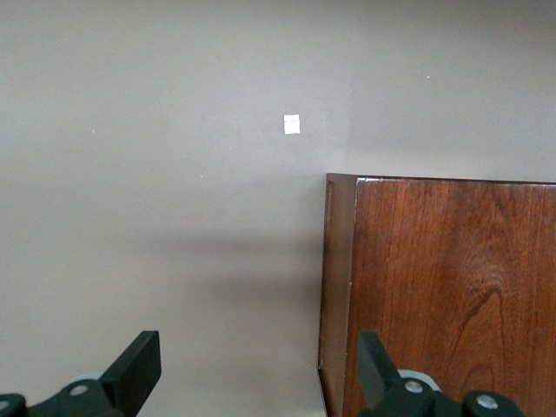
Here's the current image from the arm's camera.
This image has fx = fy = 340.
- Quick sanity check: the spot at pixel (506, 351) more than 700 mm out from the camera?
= No
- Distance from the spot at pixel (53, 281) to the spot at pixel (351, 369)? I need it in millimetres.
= 497
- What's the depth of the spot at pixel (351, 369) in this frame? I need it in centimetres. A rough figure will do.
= 36
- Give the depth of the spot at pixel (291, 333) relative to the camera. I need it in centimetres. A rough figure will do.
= 58
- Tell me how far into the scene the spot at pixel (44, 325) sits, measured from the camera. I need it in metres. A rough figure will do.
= 0.56
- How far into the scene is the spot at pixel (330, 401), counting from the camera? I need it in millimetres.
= 450
